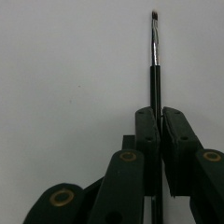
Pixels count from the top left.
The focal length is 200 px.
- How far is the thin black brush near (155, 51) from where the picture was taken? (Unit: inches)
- Estimated at 4.7 in.
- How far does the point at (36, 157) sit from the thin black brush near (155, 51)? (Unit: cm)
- approx 9.0 cm
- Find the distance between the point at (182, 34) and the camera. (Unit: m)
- Roughly 0.120 m from the viewpoint.
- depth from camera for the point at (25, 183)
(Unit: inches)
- Estimated at 4.5 in.
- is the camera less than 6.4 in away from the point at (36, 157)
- Yep
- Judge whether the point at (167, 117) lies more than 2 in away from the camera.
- Yep
